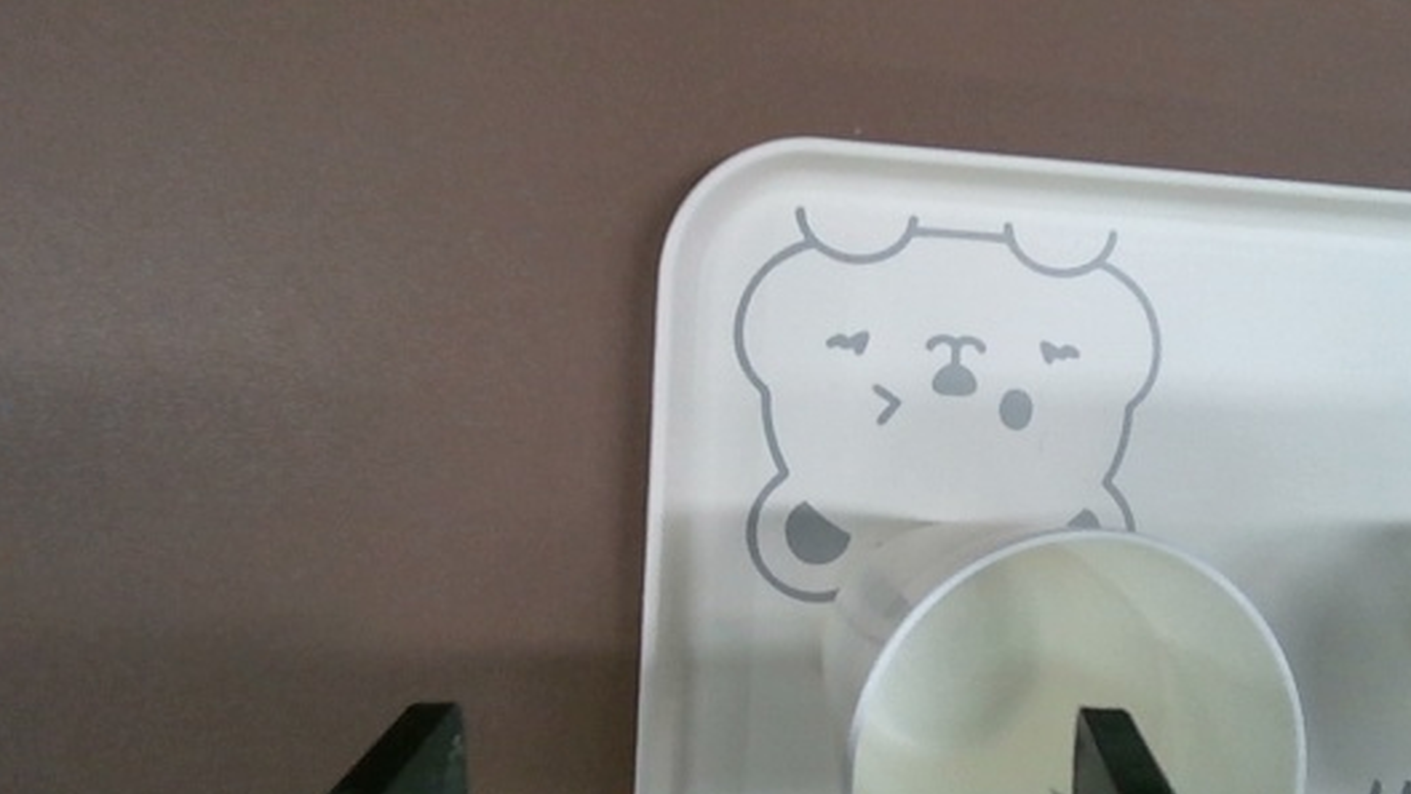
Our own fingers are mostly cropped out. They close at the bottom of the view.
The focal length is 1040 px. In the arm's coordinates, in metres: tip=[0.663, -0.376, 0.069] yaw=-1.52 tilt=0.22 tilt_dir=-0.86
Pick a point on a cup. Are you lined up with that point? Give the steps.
Cup: at (971, 634)
Where the gripper would land: (735, 662)
Gap right in the picture ≈ 0.055 m
Gap up in the picture ≈ 0.003 m
Picture right, in the arm's axes = (cos(yaw), sin(yaw)) = (cos(-1.52), sin(-1.52)) = (0.051, -0.999)
Picture up, in the arm's axes = (-sin(yaw), cos(yaw)) = (0.999, 0.051)
Move = gap right × picture right + gap up × picture up = 0.055 × (0.051, -0.999) + 0.003 × (0.999, 0.051) = (0.006, -0.055) m
Target = tip + move = (0.663, -0.376) + (0.006, -0.055) = (0.669, -0.431) m
Distance to move = √(0.006² + (-0.055)²) = 0.055 m
Lined up (within 0.02 m)? 0.055 ≥ 0.02, so no
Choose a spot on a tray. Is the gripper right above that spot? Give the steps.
Tray: at (1326, 388)
Where the gripper would land: (735, 662)
Gap right in the picture ≈ 0.150 m
Gap up in the picture ≈ 0.058 m
Picture right, in the arm's axes = (cos(yaw), sin(yaw)) = (cos(-1.52), sin(-1.52)) = (0.051, -0.999)
Picture up, in the arm's axes = (-sin(yaw), cos(yaw)) = (0.999, 0.051)
Move = gap right × picture right + gap up × picture up = 0.150 × (0.051, -0.999) + 0.058 × (0.999, 0.051) = (0.066, -0.147) m
Target = tip + move = (0.663, -0.376) + (0.066, -0.147) = (0.729, -0.523) m
Distance to move = √(0.066² + (-0.147)²) = 0.161 m
Lined up (within 0.02 m)? 0.161 ≥ 0.02, so no
